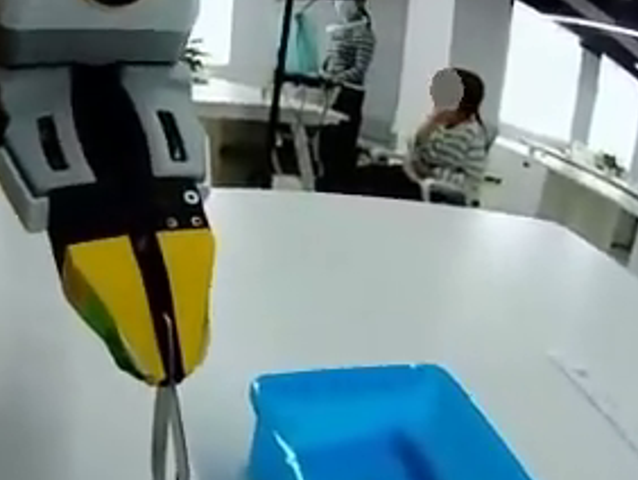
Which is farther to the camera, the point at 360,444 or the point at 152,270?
the point at 360,444

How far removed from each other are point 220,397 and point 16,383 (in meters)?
0.132

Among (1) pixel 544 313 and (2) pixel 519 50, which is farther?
(2) pixel 519 50

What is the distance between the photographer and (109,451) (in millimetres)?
217

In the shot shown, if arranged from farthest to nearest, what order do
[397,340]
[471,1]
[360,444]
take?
[471,1]
[397,340]
[360,444]

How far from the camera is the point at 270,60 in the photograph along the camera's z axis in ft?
13.569

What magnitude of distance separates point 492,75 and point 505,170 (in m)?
1.470

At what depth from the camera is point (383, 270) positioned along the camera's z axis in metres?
0.534

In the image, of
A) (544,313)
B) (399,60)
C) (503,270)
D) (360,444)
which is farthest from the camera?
(399,60)

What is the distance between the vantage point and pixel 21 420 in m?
0.217

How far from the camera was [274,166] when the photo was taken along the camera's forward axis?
2.420 metres

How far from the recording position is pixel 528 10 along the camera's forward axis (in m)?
4.305

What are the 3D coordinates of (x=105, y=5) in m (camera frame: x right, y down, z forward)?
(-0.068, -0.087, 0.145)

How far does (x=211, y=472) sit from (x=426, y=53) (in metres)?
4.388

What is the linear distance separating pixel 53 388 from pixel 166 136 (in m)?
0.184

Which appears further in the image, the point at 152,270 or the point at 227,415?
the point at 227,415

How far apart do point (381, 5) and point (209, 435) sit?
4.638m

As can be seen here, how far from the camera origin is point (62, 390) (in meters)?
0.250

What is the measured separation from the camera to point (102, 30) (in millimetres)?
152

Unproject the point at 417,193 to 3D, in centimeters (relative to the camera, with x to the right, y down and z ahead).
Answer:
(46.8, -22.6, 223.0)

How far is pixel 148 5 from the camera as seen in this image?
15.5 centimetres

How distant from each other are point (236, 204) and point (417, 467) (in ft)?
1.531

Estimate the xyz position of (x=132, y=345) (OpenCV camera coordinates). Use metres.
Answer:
(-0.054, 0.030, 0.128)
